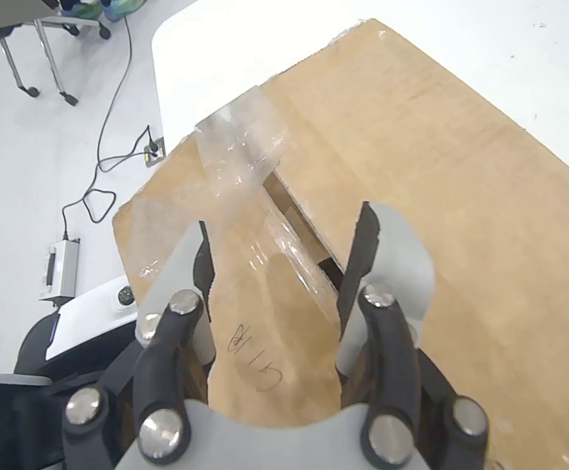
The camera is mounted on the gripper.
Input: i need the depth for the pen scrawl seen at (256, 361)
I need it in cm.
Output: The depth is 15.9 cm.
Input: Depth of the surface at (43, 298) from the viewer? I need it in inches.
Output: That's 47.8 in.
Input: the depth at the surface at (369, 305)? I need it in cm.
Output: About 7.8 cm.
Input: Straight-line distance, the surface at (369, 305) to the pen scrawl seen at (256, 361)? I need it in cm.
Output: 10.1 cm or so.
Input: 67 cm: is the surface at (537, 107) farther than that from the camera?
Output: No
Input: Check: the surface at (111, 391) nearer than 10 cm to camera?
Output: Yes
